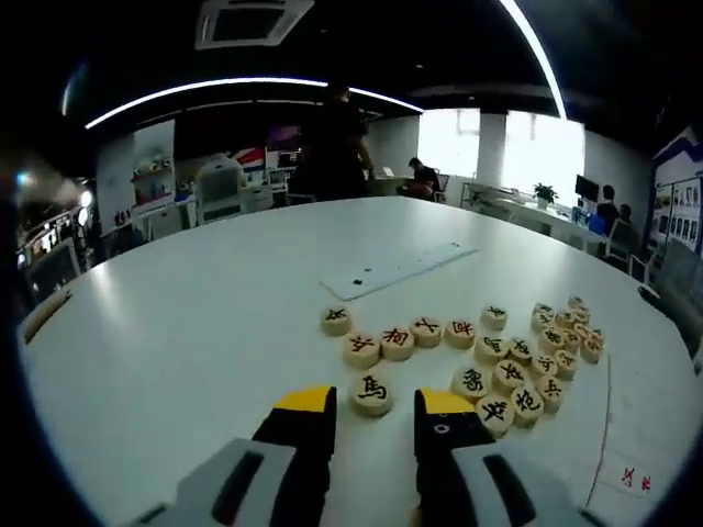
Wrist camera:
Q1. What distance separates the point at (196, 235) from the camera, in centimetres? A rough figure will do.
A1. roughly 45 centimetres

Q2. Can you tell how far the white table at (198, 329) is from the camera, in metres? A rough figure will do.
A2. roughly 0.17 metres

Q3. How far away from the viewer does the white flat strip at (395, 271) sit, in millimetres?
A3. roughly 293 millimetres

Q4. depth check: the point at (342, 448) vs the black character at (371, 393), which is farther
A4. the black character at (371, 393)

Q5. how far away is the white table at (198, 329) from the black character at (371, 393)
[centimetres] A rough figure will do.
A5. roughly 17 centimetres

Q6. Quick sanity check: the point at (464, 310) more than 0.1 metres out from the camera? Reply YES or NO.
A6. YES

